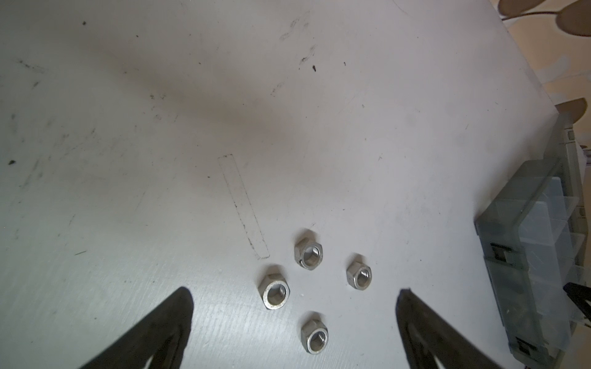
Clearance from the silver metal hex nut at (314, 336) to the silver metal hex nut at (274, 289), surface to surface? 4.1 centimetres
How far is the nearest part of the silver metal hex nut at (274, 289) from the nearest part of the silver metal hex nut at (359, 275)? 7.2 centimetres
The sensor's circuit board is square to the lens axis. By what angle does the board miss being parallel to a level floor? 25°
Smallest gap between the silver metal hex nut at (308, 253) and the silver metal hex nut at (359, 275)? 4.5 centimetres
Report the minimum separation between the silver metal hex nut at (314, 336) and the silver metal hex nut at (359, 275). 4.6 centimetres
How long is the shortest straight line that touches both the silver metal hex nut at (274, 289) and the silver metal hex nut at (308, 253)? 1.8 centimetres
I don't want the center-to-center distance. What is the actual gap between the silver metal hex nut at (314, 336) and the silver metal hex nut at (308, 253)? 5.4 centimetres
